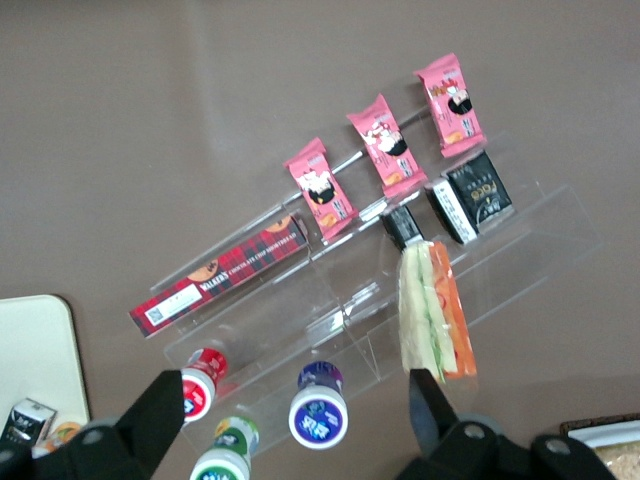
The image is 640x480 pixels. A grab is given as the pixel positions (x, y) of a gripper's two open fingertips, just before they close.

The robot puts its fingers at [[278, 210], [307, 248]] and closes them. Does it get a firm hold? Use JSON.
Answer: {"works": false, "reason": "off_balance"}

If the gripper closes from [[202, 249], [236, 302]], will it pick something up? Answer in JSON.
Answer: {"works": true}

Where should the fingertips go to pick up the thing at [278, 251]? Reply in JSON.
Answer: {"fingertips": [[210, 252], [236, 294]]}

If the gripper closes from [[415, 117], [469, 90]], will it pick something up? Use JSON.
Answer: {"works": true}

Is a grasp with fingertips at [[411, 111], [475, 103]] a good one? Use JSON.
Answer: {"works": true}

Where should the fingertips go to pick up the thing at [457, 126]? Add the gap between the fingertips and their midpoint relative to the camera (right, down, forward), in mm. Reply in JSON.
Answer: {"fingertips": [[414, 118], [474, 99]], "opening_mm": 85, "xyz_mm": [161, -176, 514]}

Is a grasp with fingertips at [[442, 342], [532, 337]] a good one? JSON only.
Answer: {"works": false, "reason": "finger_hits_object"}

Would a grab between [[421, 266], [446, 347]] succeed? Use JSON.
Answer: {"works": false, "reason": "finger_hits_object"}

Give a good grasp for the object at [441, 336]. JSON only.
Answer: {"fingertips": [[395, 300], [479, 315]]}

